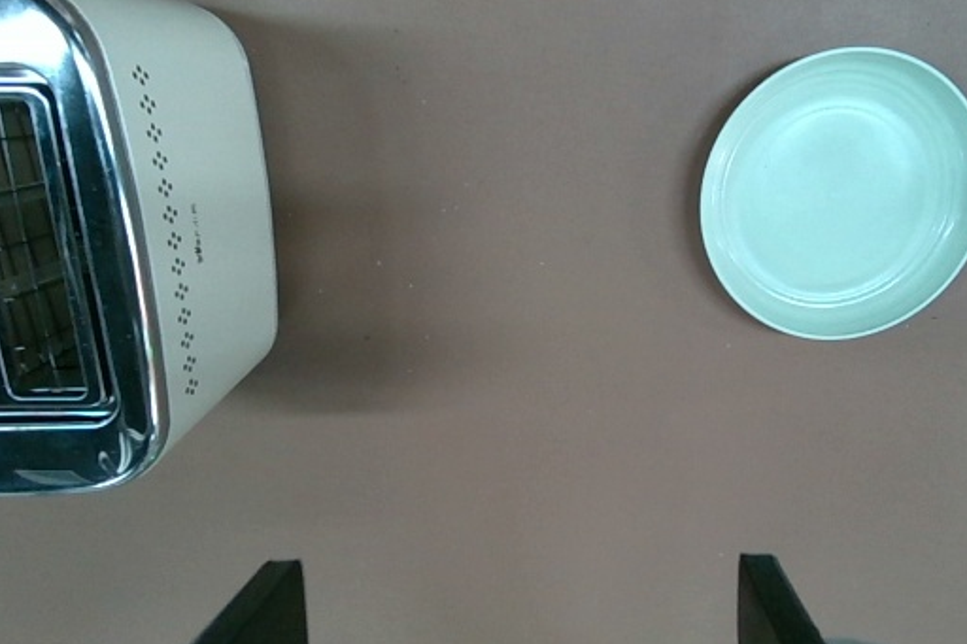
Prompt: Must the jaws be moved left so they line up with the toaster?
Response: yep

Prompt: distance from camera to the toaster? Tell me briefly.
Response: Around 13.0 inches.

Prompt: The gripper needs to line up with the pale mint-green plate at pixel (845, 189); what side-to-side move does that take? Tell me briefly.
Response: 7.9 inches to the right or so.

